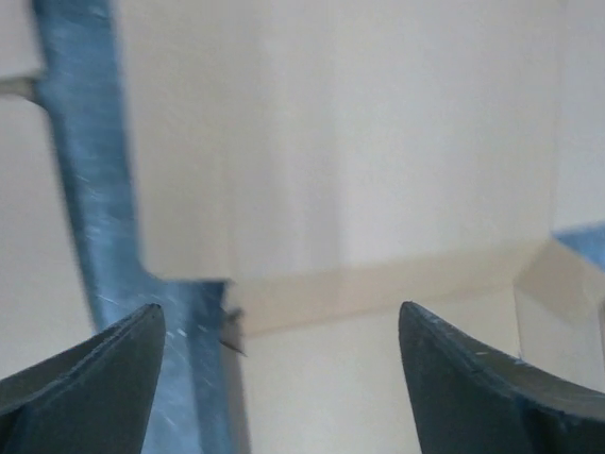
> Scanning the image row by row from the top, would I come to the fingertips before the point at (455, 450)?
yes
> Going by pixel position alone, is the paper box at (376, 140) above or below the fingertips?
above
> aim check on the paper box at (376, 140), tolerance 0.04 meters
no
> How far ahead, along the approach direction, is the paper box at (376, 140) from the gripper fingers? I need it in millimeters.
142
